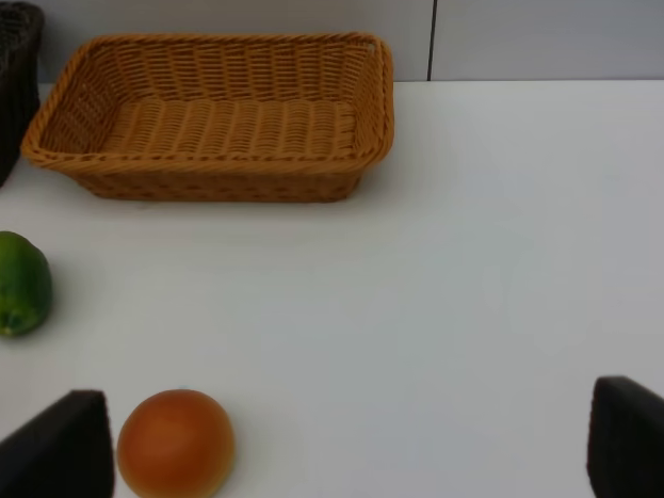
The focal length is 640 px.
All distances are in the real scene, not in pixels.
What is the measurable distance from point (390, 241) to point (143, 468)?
24.3cm

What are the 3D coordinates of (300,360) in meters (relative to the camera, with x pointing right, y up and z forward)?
(-0.021, -0.074, 0.422)

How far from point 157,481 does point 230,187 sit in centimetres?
24.1

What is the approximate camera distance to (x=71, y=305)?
464 millimetres

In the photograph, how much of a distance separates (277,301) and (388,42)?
0.30 meters

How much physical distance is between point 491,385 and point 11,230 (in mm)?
391

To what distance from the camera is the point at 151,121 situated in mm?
616

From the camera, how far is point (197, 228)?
514 mm

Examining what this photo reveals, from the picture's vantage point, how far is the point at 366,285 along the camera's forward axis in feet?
1.53

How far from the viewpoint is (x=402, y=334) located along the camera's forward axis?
43.3 cm

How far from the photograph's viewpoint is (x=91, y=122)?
582 millimetres

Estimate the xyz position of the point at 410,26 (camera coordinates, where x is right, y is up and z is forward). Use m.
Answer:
(0.074, 0.209, 0.610)

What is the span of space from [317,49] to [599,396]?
0.54m

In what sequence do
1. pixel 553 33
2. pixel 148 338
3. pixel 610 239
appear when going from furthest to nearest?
pixel 553 33 > pixel 610 239 > pixel 148 338

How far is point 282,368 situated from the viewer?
16.46 inches

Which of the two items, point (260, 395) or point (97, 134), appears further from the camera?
point (97, 134)

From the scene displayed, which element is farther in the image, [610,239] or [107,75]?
[107,75]

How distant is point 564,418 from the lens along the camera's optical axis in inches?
15.19

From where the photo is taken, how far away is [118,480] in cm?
37.5

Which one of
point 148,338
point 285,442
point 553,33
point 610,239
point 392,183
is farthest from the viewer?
point 553,33

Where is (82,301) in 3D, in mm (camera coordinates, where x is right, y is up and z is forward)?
(-180, -38, 466)

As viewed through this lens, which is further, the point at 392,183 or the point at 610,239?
the point at 392,183

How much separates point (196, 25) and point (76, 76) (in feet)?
0.41
